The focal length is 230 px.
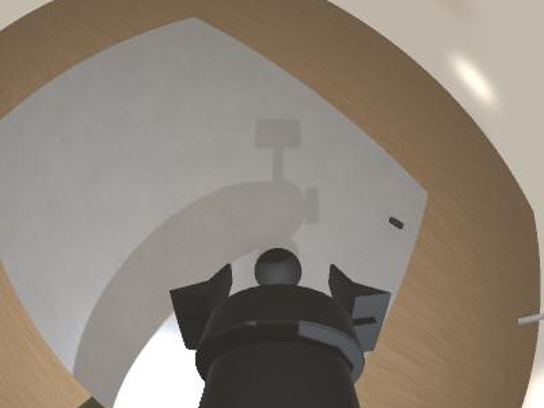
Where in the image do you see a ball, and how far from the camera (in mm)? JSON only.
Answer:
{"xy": [277, 267], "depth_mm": 291}

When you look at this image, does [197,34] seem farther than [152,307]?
Yes

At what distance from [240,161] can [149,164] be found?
0.534ft

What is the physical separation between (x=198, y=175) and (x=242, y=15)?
2.472 m

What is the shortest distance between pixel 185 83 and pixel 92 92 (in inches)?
8.78

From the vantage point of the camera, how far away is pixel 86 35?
1232 millimetres

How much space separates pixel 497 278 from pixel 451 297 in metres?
1.046

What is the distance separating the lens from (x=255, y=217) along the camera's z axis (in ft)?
1.247

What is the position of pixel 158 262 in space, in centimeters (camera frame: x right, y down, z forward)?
(-16.6, 8.7, 30.8)

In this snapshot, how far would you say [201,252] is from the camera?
33.3 cm

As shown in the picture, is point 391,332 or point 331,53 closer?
point 391,332

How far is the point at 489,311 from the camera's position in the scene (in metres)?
1.314

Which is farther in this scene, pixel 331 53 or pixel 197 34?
pixel 331 53

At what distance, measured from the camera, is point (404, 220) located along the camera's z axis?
18.79 inches

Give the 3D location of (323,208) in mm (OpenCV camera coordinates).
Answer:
(95, 8, 425)

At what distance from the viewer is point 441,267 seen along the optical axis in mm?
1315

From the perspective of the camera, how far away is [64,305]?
230 millimetres

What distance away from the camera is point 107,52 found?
0.427 metres
